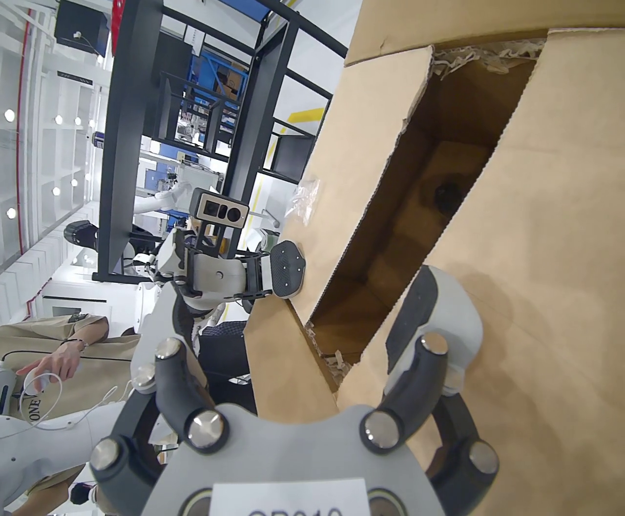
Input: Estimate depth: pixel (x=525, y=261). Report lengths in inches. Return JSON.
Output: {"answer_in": 3.8}
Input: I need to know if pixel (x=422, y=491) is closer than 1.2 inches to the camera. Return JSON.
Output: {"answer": false}
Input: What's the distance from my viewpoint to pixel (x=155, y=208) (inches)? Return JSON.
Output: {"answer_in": 55.2}
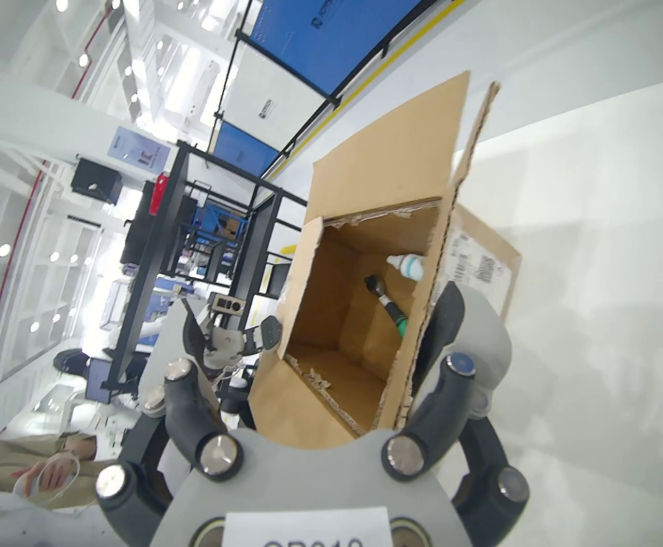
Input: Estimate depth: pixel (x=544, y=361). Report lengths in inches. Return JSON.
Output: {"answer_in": 9.7}
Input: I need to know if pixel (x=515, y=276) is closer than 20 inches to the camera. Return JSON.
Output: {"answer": true}
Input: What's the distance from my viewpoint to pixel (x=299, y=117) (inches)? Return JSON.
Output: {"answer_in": 114.4}
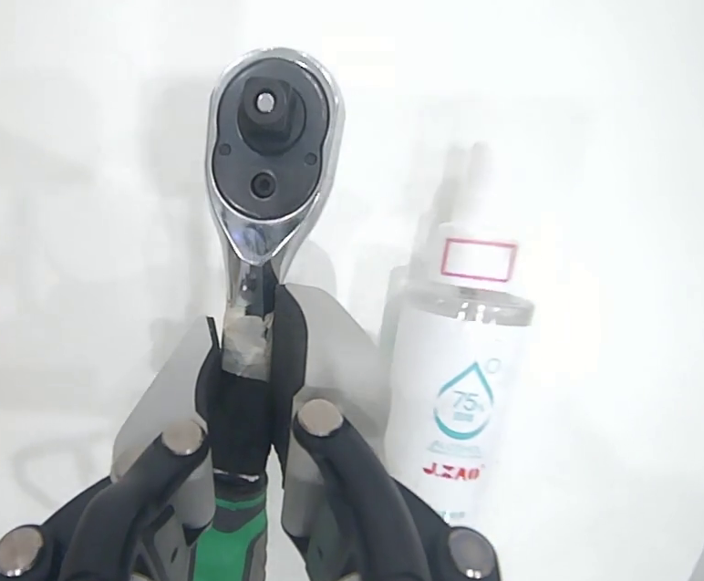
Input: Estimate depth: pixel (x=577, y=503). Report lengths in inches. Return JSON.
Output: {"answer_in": 7.6}
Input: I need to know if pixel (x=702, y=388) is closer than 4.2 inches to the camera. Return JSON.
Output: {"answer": false}
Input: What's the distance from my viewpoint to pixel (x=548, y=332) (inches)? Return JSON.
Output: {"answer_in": 6.9}
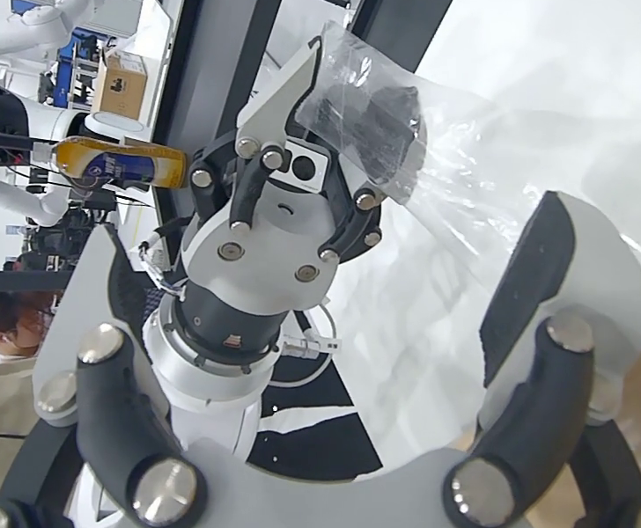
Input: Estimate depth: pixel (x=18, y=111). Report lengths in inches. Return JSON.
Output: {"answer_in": 47.1}
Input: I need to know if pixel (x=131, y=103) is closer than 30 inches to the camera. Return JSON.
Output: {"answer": false}
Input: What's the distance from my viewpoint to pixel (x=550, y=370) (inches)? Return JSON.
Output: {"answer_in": 3.0}
